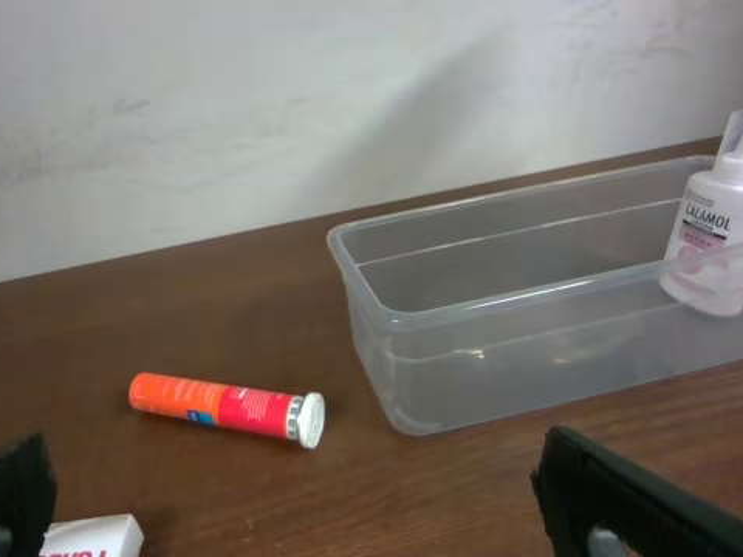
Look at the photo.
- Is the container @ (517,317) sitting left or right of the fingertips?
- Right.
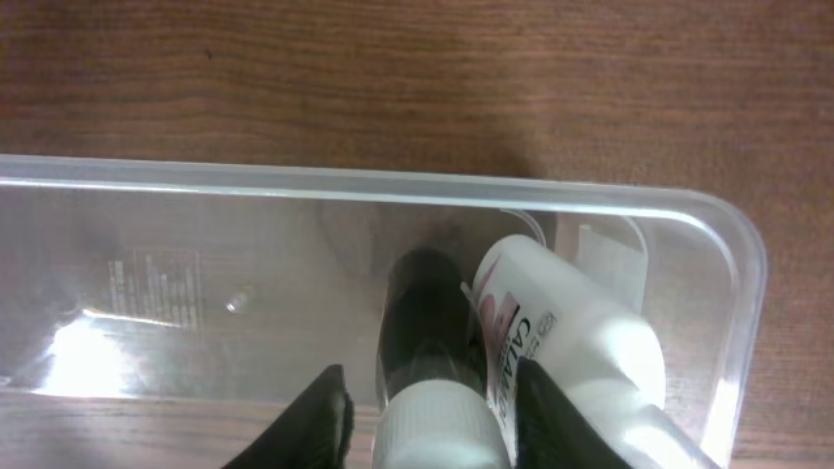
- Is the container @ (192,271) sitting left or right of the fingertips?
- Left.
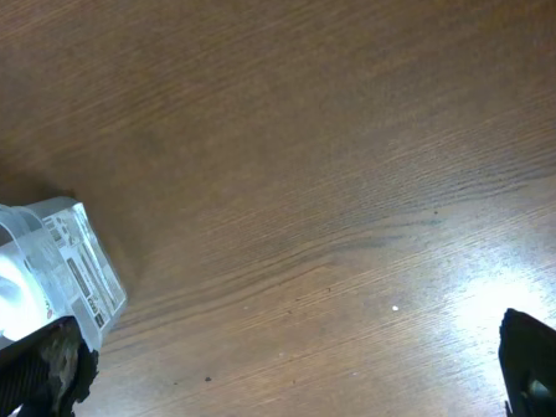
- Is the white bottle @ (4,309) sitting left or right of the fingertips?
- Left.
